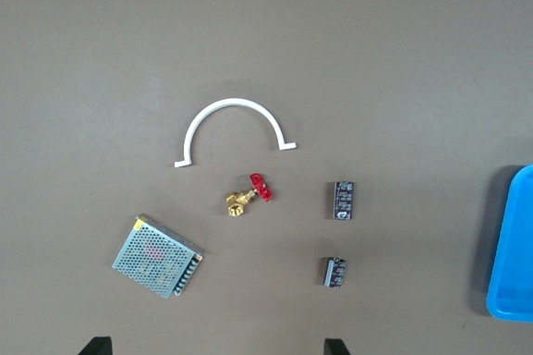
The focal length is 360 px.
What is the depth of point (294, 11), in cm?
55.4
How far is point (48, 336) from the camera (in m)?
0.682
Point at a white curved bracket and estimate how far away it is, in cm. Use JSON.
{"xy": [228, 103], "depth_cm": 57.1}
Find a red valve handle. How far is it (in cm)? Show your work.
Pixel: (259, 182)
Endpoints: (253, 174), (269, 200)
Size in the image = √((269 − 253)² + (200 − 174)²) = 31 px
True size ≈ 4.9 cm
Depth = focal length × true size ÷ size in the image = 360 × 4.9 ÷ 31 = 56.9 cm
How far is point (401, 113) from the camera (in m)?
0.577
